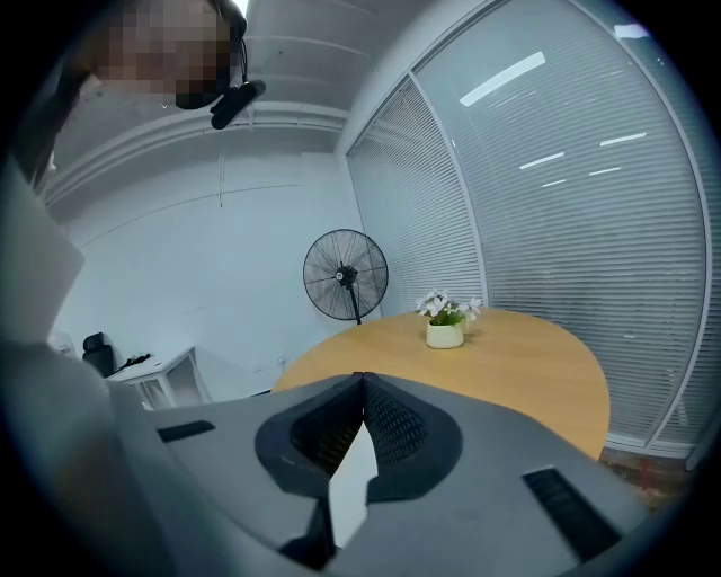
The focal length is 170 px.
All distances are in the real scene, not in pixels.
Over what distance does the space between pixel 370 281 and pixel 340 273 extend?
0.839ft

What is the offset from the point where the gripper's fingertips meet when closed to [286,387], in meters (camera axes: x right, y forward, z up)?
(-0.233, 0.343, -0.254)

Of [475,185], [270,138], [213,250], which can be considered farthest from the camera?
[270,138]

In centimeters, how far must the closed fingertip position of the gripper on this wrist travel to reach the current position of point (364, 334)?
71.7

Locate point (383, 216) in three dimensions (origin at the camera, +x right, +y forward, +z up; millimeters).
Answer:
(157, 1385, 594)

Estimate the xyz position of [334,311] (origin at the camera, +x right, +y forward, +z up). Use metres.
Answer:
(-0.268, 1.442, -0.215)

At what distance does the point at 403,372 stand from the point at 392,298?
1117 mm

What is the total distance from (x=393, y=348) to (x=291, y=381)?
0.365 metres

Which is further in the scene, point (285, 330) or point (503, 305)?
point (285, 330)

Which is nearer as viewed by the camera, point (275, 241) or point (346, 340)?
point (346, 340)

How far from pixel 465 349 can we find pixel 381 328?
433 mm

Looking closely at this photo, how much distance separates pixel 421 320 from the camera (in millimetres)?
804

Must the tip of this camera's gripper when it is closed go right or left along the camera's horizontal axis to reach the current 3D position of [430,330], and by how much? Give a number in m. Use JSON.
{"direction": "right", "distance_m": 0.222}

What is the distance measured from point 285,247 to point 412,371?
1.555m

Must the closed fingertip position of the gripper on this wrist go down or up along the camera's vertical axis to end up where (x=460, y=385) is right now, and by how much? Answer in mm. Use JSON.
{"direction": "down", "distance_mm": 173}

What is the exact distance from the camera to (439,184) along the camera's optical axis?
0.879 meters

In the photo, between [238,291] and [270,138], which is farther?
[270,138]

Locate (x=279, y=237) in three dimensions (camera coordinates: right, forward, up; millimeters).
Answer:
(-826, 1518, 480)

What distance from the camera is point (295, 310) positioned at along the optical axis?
1565 millimetres

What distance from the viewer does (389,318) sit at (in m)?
0.961

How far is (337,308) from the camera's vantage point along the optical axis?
1458 mm

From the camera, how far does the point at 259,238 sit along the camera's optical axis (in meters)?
1.431

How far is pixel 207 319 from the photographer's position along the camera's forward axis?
118.8cm

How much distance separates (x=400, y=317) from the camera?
93.1cm

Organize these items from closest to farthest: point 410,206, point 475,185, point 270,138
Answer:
point 475,185
point 410,206
point 270,138

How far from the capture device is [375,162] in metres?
1.283

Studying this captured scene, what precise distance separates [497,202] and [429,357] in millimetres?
776
